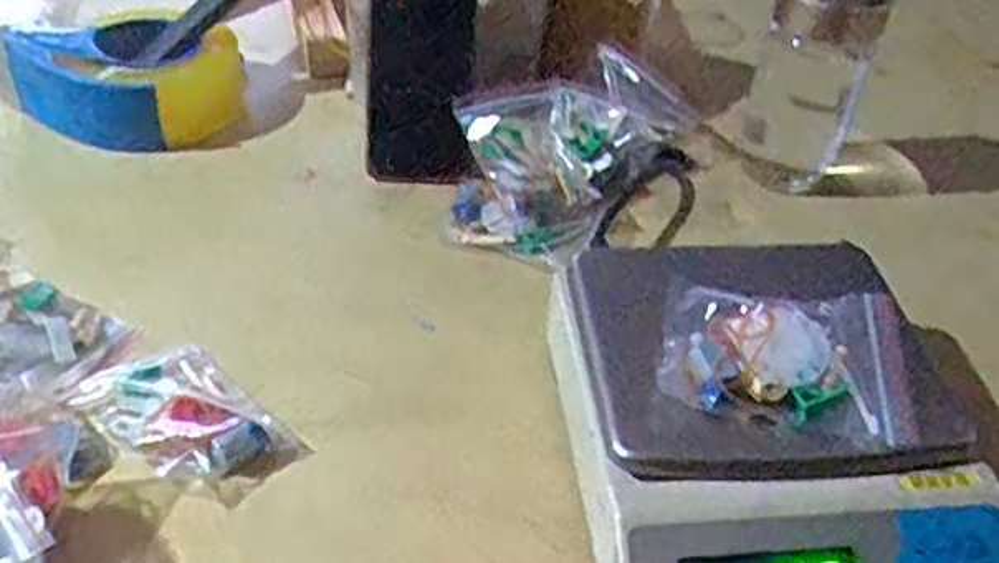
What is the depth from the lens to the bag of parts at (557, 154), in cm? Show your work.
Edge pixels: (635, 58), (454, 242)
Actual span across the view ≈ 19.3 cm
Span in the image = √((635 − 454)² + (242 − 58)²) = 258 px
Focal length ≈ 930 px
Distance = focal length × actual span / span in the image = 930 × 19.3 / 258 = 69.6 cm
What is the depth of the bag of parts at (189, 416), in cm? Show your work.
Edge pixels: (99, 371), (240, 501)
Actual span across the view ≈ 10.4 cm
Span in the image = √((240 − 99)² + (501 − 371)²) = 192 px
Distance = focal length × actual span / span in the image = 930 × 10.4 / 192 = 50.4 cm
